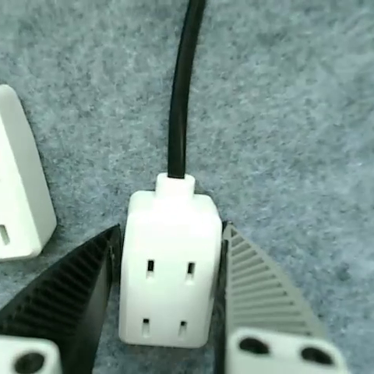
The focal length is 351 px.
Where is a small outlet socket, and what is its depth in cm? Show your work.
Position in the image: (170, 266)
Edges: (122, 255), (218, 264)
Span in the image = √((218 - 122)² + (264 - 255)²) = 96 px
Actual span ≈ 2.9 cm
Depth = focal length × actual span / span in the image = 351 × 2.9 / 96 = 10.6 cm
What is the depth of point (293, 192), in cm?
11.1
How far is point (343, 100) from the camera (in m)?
0.099
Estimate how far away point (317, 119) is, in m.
0.101
